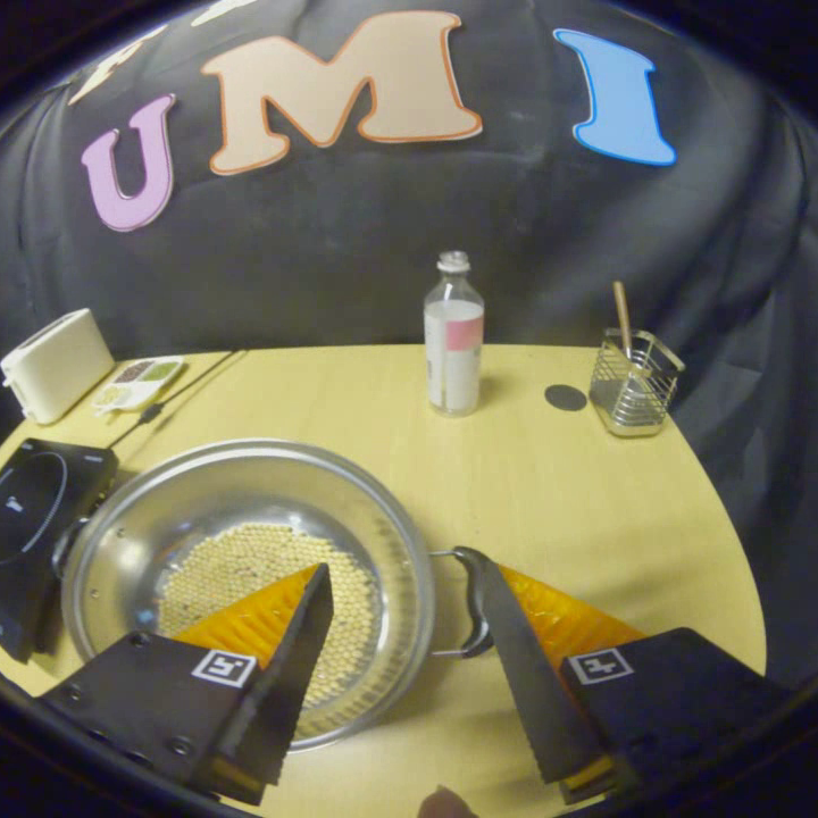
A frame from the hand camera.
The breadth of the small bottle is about 5.8 cm.
